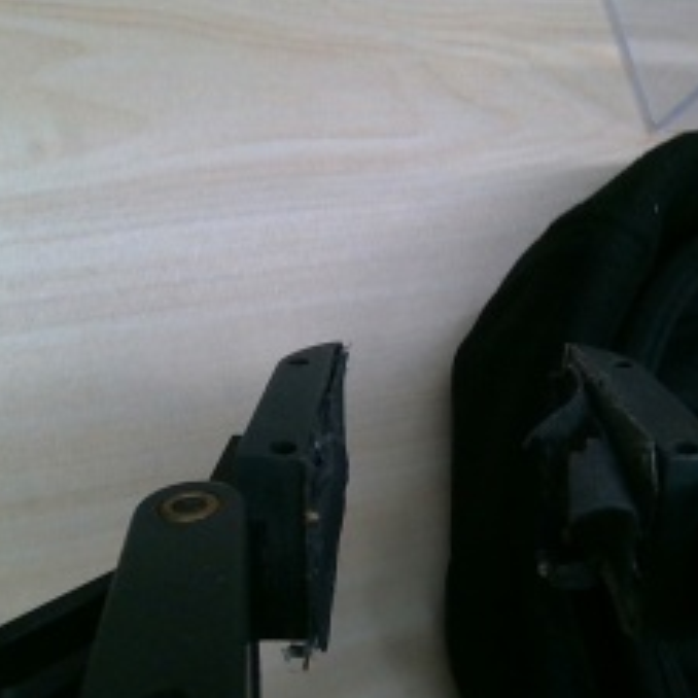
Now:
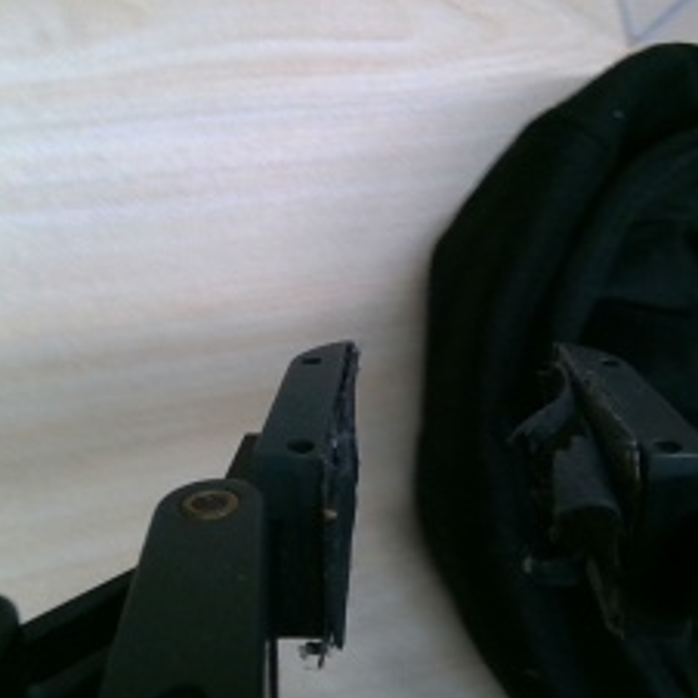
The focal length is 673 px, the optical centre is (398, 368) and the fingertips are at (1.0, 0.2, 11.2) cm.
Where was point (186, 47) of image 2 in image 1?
[187, 152]
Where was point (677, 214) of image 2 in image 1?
out of view
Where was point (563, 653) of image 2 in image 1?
out of view
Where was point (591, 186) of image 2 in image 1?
[629, 287]
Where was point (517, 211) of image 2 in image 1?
[549, 317]
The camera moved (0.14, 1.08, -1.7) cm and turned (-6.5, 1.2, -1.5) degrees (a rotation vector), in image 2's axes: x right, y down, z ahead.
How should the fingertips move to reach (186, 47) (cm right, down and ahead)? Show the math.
Same point in image 1: (187, 152)
Lens distortion: small
Without the rotation = (187, 152) rotated by (6.5, -1.2, 1.5) degrees = (169, 56)
Disparity in x = 169 - 186 = -17 px
Pixels from centre = 169 - 398 = -229 px
Depth = (focal length · move right - pixels from centre · move ahead) / disparity = (673 · 0.14 - (-229) · (-1.7)) / (-17) = (94.22 - 389.3) / (-17) = -295.08 / (-17) = 17.4 cm
Right of the camera = (x - centre x) · depth / focal length = (186 - 398) · 17.4 / 673 = -5.5 cm
Down from the camera = (y - centre y) · depth / focal length = (47 - 368) · 17.4 / 673 = -8.3 cm
From the fingertips = (right, down, depth) - fingertips = (-5.5, -8.3, 17.4) - (1.0, 0.2, 11.2) = (-6.5, -8.5, 6.2) cm
Between the fingers? no
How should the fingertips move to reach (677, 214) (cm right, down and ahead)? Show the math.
Same point in image 1: out of view, so can't triangulate
Depth by eye ≈ 18.6 cm
Right of the camera = (x - centre x) · depth / focal length = (677 - 398) · 18.6 / 673 = 7.7 cm
Down from the camera = (y - centre y) · depth / focal length = (214 - 368) · 18.6 / 673 = -4.3 cm
From the fingertips = (right, down, depth) - fingertips = (7.7, -4.3, 18.6) - (1.0, 0.2, 11.2) = (6.7, -4.5, 7.4) cm
Between the fingers? no
